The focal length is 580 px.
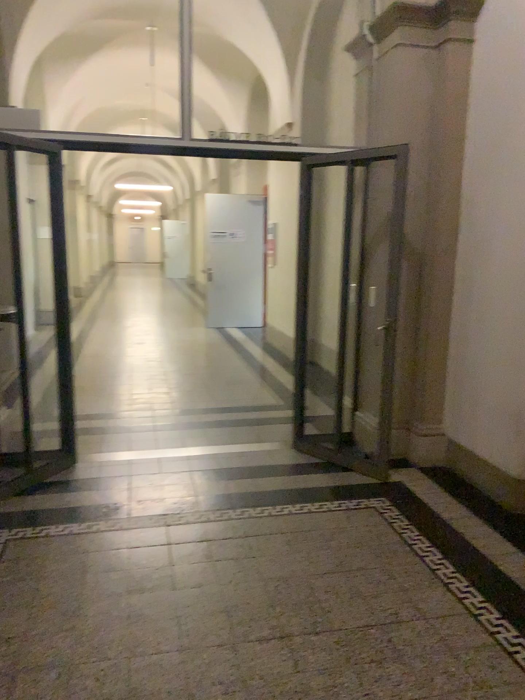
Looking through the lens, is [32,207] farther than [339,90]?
No

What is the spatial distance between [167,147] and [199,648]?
2979 millimetres

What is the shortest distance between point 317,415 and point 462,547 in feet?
5.37

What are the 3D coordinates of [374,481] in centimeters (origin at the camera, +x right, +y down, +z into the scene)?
(74, 91, 379)

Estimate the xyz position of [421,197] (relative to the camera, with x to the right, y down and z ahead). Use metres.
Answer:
(1.08, -0.99, 3.94)

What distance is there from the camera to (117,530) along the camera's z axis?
3.09 metres

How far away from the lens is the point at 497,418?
11.5 ft

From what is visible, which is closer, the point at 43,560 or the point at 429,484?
the point at 43,560

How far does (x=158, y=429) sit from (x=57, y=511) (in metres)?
1.44

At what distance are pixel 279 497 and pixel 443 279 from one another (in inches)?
71.4

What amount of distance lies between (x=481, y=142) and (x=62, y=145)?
8.49ft

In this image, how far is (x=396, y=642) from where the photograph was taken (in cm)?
226

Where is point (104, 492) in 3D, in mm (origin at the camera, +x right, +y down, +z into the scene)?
(-960, 914, 3545)

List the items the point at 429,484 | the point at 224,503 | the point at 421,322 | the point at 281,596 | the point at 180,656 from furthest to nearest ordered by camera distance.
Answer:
the point at 421,322 > the point at 429,484 > the point at 224,503 > the point at 281,596 > the point at 180,656

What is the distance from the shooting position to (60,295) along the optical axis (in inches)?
149

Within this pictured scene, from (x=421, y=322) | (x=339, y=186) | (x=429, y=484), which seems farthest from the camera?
(x=339, y=186)

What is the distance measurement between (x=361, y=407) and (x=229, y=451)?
1.04 metres

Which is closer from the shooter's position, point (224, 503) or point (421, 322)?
point (224, 503)

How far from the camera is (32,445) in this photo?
13.2 ft

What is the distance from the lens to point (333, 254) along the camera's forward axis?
4867 millimetres

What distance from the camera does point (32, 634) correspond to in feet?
7.42

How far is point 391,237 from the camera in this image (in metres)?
3.58

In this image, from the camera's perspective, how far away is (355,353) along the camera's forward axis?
446 centimetres
